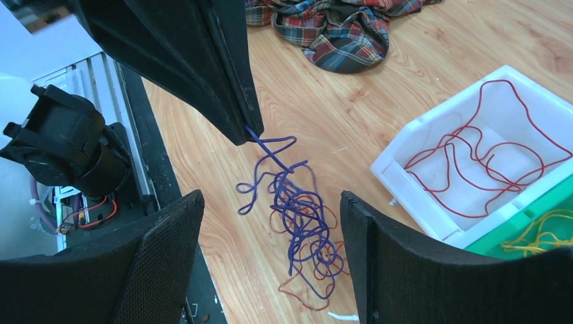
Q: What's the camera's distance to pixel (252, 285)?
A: Looks like 0.316 meters.
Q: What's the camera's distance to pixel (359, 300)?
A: Looks like 0.113 meters.
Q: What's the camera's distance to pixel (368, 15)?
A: Looks like 0.444 meters.
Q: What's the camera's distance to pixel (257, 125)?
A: Looks like 0.140 meters.
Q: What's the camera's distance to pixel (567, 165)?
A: Looks like 0.252 meters.
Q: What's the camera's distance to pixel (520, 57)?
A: Looks like 0.417 meters.
